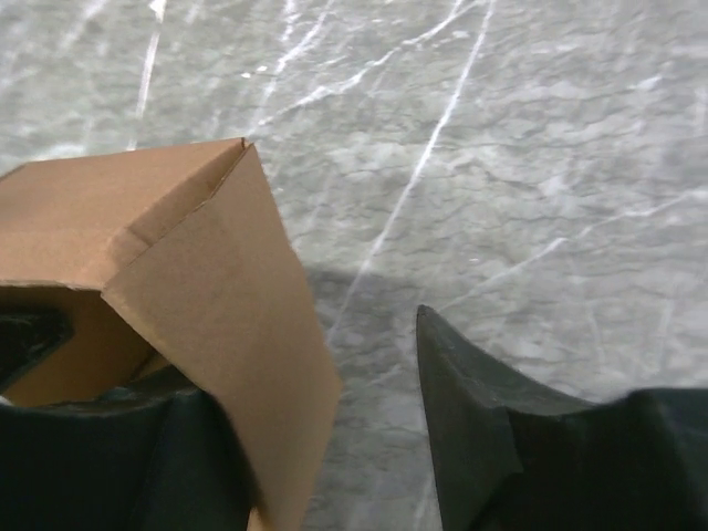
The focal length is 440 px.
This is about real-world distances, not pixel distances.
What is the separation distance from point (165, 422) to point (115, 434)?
0.042 ft

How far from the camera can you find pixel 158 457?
61 millimetres

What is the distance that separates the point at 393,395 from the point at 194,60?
0.24m

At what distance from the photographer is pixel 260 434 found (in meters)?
0.11

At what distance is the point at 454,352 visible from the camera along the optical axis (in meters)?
0.10

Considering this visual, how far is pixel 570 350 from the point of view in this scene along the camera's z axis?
0.688 ft

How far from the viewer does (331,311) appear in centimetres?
23.1

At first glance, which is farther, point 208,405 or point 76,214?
point 76,214

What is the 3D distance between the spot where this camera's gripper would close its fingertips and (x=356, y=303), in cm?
8.0

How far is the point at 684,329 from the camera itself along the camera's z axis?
0.20 m

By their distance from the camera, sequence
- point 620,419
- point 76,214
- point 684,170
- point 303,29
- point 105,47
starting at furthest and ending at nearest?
point 105,47
point 303,29
point 684,170
point 76,214
point 620,419

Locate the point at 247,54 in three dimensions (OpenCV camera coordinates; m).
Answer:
(-0.072, -0.131, 0.273)

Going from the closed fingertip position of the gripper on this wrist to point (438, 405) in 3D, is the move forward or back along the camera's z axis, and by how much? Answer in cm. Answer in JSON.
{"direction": "back", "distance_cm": 5.0}

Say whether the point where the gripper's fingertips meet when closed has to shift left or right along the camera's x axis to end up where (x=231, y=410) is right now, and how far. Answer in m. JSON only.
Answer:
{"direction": "left", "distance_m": 0.022}

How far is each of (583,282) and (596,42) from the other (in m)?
0.14

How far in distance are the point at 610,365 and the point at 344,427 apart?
5.19 inches

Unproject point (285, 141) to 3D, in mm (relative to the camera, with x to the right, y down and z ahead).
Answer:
(-45, -72, 256)

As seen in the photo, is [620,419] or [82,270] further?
[82,270]

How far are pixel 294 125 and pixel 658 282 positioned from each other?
21.1cm

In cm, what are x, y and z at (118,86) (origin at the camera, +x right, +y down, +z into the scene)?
(-15.9, -11.5, 28.2)

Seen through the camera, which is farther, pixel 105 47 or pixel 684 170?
pixel 105 47

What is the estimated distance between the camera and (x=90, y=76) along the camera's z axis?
0.29 m

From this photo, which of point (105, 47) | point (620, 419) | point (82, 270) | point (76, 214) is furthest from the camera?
point (105, 47)

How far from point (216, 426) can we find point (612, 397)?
191 mm

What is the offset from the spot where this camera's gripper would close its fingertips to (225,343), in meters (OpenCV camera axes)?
(-0.026, 0.000, -0.049)

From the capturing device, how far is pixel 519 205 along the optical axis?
0.23 meters

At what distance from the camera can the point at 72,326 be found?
0.18 m
